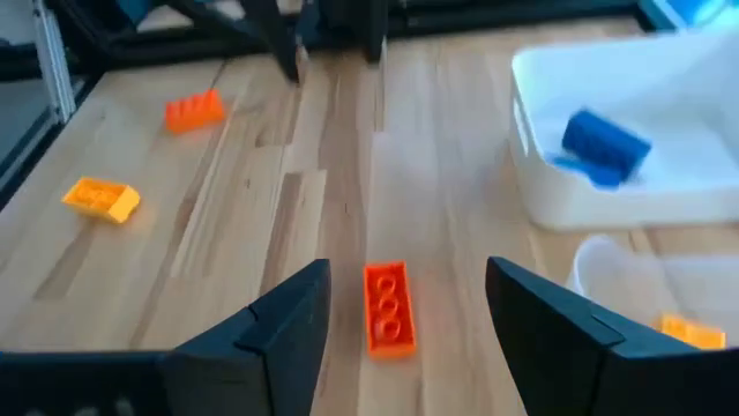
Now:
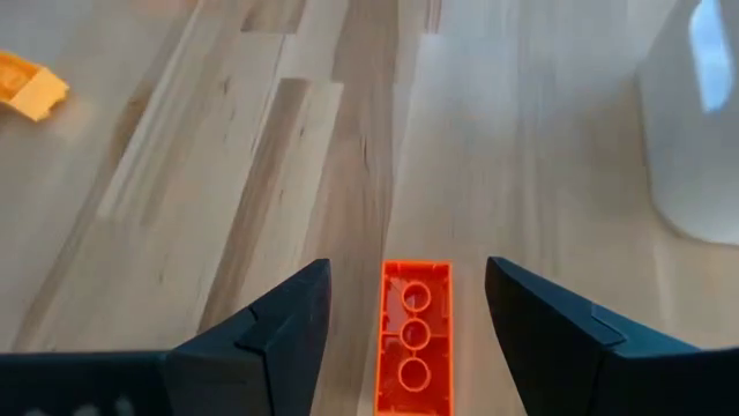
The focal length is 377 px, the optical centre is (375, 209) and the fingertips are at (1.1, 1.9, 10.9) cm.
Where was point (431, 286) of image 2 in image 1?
[394, 277]
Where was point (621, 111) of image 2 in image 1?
[501, 162]
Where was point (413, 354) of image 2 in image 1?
[389, 317]
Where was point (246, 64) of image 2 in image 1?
[260, 167]
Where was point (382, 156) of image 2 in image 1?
[357, 208]
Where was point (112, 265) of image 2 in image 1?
[185, 305]
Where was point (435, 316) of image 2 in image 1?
[399, 293]
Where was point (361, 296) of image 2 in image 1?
[354, 296]
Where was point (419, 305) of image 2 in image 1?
[389, 289]
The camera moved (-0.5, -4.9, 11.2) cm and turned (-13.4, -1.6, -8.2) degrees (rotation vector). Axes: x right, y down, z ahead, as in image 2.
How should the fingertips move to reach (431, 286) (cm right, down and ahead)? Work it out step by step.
Match in image 1: (394, 277)
Lens distortion: small
With the camera's turn undone = (394, 277) rotated by (13.4, 1.6, 8.2) degrees = (401, 191)
Disparity in y = 191 - 286 = -95 px
Pixels from centre = 191 - 209 = -18 px
Depth = (focal length * move down - pixels from centre * move ahead) / disparity = (377 * (-4.9) - (-18) * 11.2) / (-95) = (-1847.3 - (-201.6)) / (-95) = -1645.7 / (-95) = 17.3 cm
Right of the camera = (x - centre x) * depth / focal length = (431 - 375) * 17.3 / 377 = 2.6 cm
Down from the camera = (y - centre y) * depth / focal length = (286 - 209) * 17.3 / 377 = 3.5 cm
Offset = (right, down, depth) - fingertips = (2.6, 3.5, 17.3) - (1.1, 1.9, 10.9) = (1.5, 1.6, 6.4) cm
Would the fingertips close on that exact spot? no
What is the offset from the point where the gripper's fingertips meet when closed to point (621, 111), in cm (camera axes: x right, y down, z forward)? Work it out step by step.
Match in image 1: (501, 162)
Lens distortion: small
With the camera's turn undone = (501, 162) rotated by (13.4, 1.6, 8.2) degrees = (532, 88)
Disparity in x = 532 - 621 = -89 px
Pixels from centre = 532 - 375 = 157 px
Depth = (focal length * move right - pixels from centre * move ahead) / disparity = (377 * (-0.5) - 157 * 11.2) / (-89) = (-188.5 - 1758.4) / (-89) = -1946.9 / (-89) = 21.9 cm
Right of the camera: about 14.5 cm
Down from the camera: about -5.8 cm
Offset = (right, down, depth) - fingertips = (14.5, -5.8, 21.9) - (1.1, 1.9, 10.9) = (13.4, -7.7, 11.0) cm
Would the fingertips close on that exact spot? no
